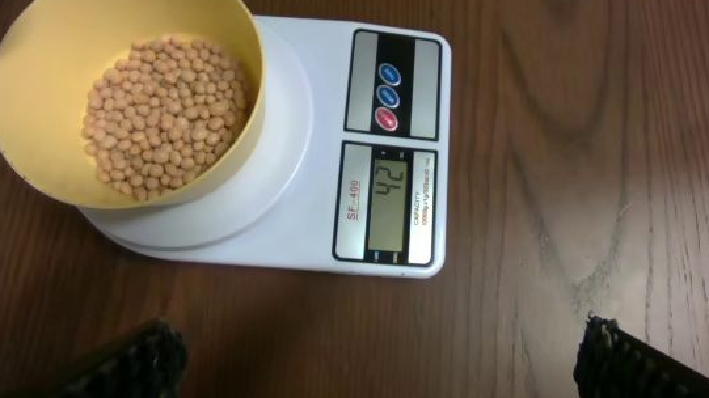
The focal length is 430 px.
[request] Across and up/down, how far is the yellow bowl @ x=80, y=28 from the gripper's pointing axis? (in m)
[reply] 0.150m left, 0.056m up.
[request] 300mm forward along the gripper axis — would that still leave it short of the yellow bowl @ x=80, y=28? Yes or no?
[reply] No.
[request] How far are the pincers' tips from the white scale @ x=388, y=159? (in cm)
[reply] Approx. 16.0cm.
